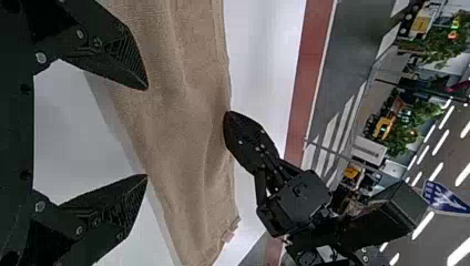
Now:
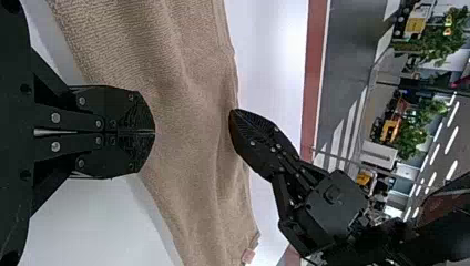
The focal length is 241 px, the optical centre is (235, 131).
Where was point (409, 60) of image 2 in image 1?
[411, 59]
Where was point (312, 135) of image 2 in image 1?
[305, 125]
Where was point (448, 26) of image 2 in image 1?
[454, 28]
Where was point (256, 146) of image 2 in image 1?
[243, 145]
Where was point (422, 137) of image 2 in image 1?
[413, 137]
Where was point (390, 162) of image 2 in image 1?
[379, 159]
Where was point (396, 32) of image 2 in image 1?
[402, 30]
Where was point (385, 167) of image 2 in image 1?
[373, 163]
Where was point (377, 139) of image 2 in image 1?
[370, 135]
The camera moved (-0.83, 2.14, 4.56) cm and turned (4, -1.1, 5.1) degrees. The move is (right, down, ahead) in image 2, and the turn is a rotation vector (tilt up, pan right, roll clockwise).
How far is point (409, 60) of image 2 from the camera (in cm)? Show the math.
Match in image 1: (411, 59)
Lens distortion: small
With the camera's turn undone = (411, 59) rotated by (-4, 1.1, -5.1) degrees = (408, 61)
Parallax in x = 408 − 409 = -1 px, too small to triangulate
Depth by eye ≈ 820.2 cm
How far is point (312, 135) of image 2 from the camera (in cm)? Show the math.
Match in image 1: (305, 125)
Lens distortion: small
With the camera's turn undone = (305, 125) rotated by (-4, 1.1, -5.1) degrees = (310, 135)
Parallax in x = 310 − 312 = -2 px, too small to triangulate
Depth by eye ≈ 344.4 cm
